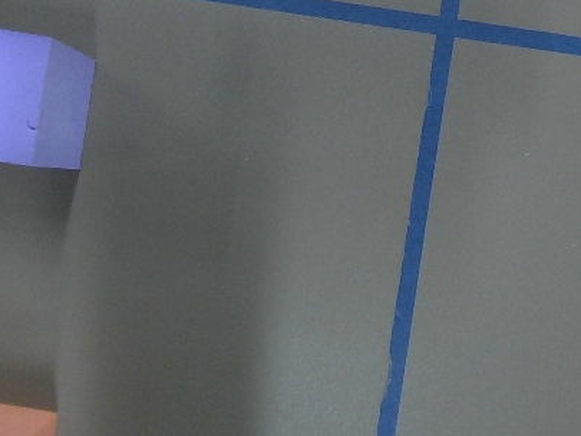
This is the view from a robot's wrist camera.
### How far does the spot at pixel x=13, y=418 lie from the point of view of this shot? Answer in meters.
about 0.363m

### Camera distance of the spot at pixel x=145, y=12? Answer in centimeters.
about 36.1cm

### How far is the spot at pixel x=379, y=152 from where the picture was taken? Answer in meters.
about 0.360m

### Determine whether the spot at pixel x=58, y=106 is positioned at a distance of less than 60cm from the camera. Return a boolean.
true

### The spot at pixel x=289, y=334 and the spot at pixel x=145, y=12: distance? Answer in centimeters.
about 19.4cm

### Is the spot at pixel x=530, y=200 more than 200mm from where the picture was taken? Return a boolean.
true

